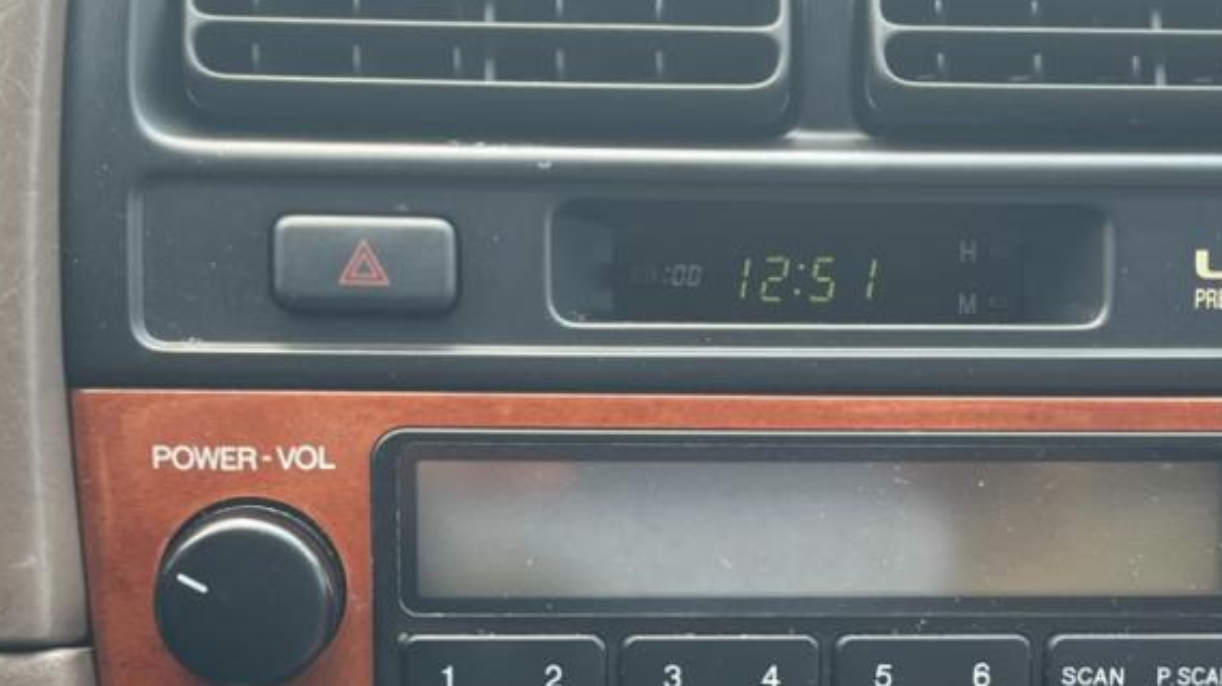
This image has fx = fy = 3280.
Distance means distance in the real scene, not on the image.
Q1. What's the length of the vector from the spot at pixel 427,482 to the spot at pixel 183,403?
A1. 41 millimetres

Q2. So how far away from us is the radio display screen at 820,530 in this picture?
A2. 537 millimetres

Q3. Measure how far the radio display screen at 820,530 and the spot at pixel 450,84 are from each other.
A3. 93 millimetres

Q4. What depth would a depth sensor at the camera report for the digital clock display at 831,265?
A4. 536 millimetres

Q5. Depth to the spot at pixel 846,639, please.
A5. 538 millimetres

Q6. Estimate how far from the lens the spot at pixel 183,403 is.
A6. 521 millimetres

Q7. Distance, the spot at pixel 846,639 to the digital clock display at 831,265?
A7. 61 millimetres

